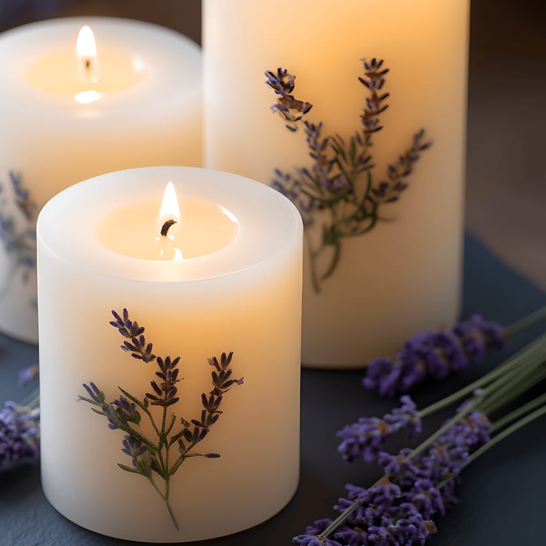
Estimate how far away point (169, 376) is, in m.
0.781
